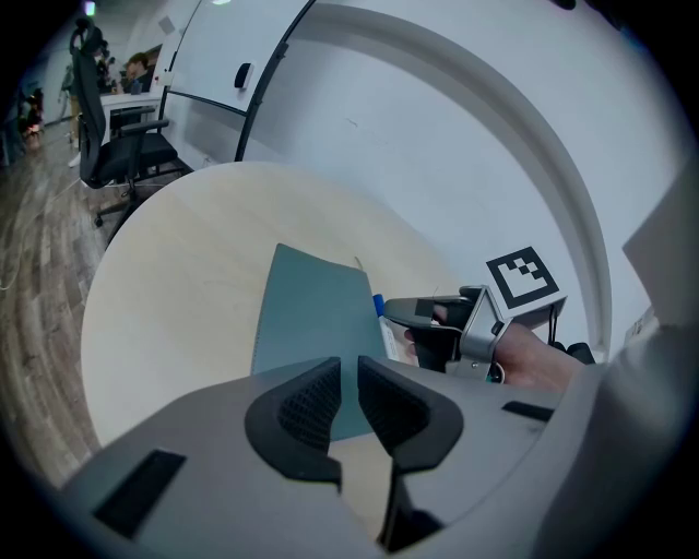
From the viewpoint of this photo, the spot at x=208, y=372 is 107 mm away.
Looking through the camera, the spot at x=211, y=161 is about 972 mm away.
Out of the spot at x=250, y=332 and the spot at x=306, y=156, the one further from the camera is the spot at x=306, y=156.
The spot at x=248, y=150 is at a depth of 860 mm.
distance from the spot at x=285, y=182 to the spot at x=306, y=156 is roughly 588 mm
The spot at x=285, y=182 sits 398 mm from the camera.
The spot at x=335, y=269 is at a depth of 260 mm.
